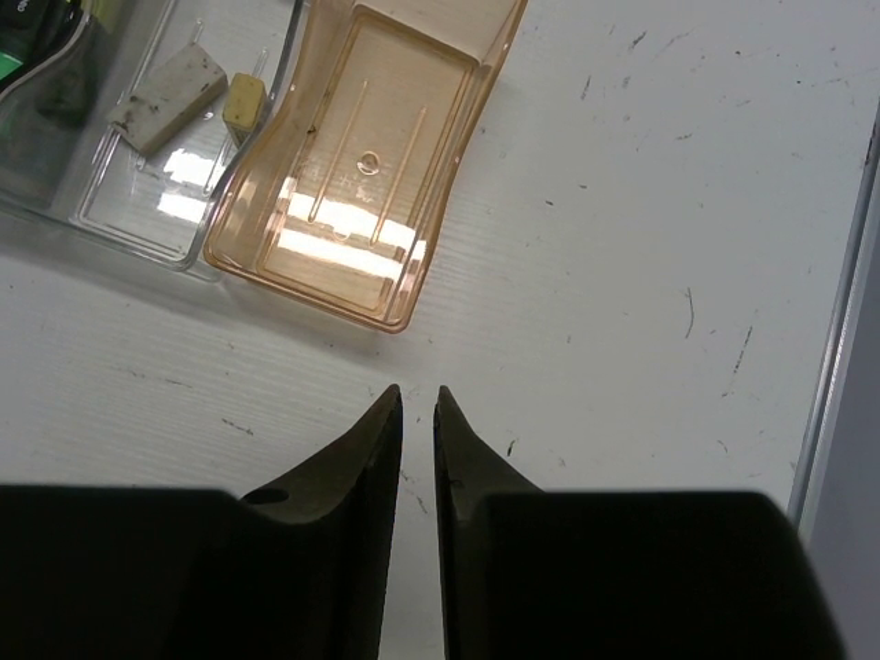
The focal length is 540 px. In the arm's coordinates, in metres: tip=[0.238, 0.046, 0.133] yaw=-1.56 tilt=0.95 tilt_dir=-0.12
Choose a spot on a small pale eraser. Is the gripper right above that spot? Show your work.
Small pale eraser: pixel (182, 88)
Going straight down, the gripper lands at: (383, 383)
Error right in the picture: about -0.097 m
Error up in the picture: about 0.135 m
Picture right, in the arm's axes = (cos(yaw), sin(yaw)) = (cos(-1.56), sin(-1.56)) = (0.011, -1.000)
Picture up, in the arm's axes = (-sin(yaw), cos(yaw)) = (1.000, 0.011)
Move = error right * picture right + error up * picture up = -0.097 * (0.011, -1.000) + 0.135 * (1.000, 0.011) = (0.134, 0.098) m
Goal = tip + move = (0.238, 0.046) + (0.134, 0.098) = (0.372, 0.144) m
Distance to move = sqrt(0.134^2 + 0.098^2) = 0.166 m
Lined up (within 0.02 m)? 0.166 >= 0.02, so no
